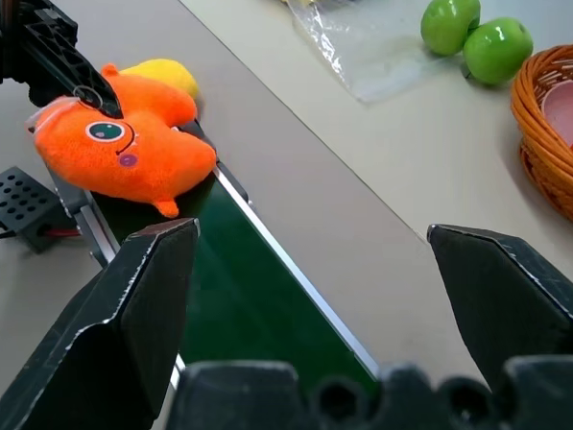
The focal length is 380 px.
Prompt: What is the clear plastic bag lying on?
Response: A pale tabletop surface

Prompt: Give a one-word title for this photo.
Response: Robotics

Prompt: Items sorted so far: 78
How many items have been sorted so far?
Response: 78 items have been sorted so far.

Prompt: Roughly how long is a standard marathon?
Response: About 42 kilometres

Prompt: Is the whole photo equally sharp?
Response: No, the dark gripper parts along the bottom edge are blurry while the things further away are clearer.

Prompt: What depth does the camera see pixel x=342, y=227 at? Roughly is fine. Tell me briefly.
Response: Roughly 0.32m from the viewpoint.

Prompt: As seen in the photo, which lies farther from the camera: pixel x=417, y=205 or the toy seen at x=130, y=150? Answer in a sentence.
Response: Pixel x=417, y=205 sits farther back.

